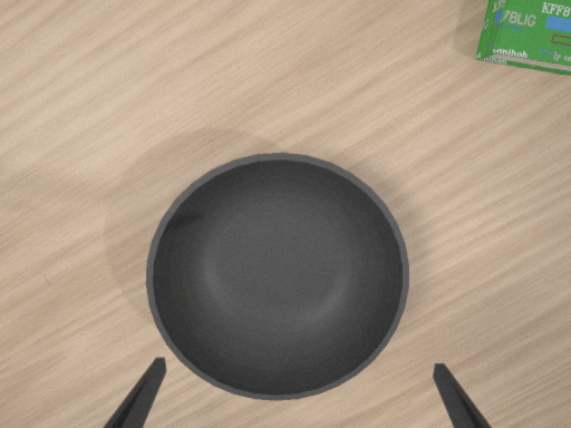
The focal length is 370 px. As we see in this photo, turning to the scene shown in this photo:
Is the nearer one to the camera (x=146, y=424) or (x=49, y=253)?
(x=49, y=253)

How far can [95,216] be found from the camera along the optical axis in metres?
0.190

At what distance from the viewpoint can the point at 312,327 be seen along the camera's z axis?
197 mm

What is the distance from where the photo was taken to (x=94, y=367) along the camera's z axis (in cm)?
20.7

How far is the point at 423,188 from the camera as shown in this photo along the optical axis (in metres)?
0.193

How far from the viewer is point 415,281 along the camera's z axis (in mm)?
203

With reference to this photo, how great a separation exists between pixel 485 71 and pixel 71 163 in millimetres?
210

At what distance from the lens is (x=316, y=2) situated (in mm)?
173

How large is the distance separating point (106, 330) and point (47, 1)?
16.5 cm

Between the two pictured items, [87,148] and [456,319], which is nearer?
[87,148]

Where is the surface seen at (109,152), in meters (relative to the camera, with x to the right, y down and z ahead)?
(-0.087, -0.031, 0.183)

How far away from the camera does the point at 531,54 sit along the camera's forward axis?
6.52 inches

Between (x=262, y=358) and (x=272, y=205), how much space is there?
0.079m

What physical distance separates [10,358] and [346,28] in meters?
0.249

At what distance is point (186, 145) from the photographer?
0.184 meters

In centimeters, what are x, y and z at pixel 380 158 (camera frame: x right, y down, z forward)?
(4.9, -2.8, 18.9)

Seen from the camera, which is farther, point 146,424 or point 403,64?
point 146,424

